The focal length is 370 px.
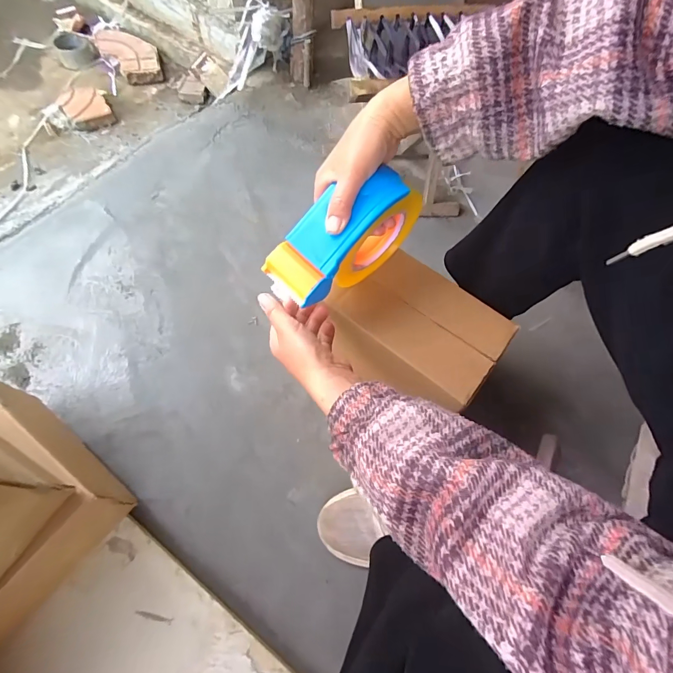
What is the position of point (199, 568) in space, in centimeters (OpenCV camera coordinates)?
(-18.7, 31.7, 51.2)

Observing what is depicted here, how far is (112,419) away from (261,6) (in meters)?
0.87

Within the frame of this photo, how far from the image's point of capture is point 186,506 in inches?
21.60

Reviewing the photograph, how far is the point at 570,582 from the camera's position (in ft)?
0.67

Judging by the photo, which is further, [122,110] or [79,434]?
[122,110]

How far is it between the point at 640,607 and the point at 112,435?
0.63 meters

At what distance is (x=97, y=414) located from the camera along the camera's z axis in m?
0.59

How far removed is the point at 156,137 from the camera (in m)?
0.88

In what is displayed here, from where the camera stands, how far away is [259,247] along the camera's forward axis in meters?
0.75

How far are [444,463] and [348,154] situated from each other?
274 millimetres

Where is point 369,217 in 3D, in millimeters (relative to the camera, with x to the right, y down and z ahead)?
(31, -112, 351)

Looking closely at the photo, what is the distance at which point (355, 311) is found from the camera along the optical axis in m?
0.45

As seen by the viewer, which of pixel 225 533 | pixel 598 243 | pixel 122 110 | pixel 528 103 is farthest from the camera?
pixel 122 110

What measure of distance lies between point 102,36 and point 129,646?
52.61 inches

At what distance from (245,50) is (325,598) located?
1.14 metres

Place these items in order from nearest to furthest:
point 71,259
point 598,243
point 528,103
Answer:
point 528,103 < point 598,243 < point 71,259

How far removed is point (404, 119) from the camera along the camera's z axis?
0.34m

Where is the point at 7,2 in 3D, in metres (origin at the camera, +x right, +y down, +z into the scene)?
(-0.913, -0.927, 1.039)

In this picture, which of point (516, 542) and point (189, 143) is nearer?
point (516, 542)

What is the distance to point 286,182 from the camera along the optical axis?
82.0 cm

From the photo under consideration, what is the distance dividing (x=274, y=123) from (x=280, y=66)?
0.649 feet

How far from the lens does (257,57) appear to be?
93.7 centimetres

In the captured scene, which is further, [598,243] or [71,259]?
[71,259]
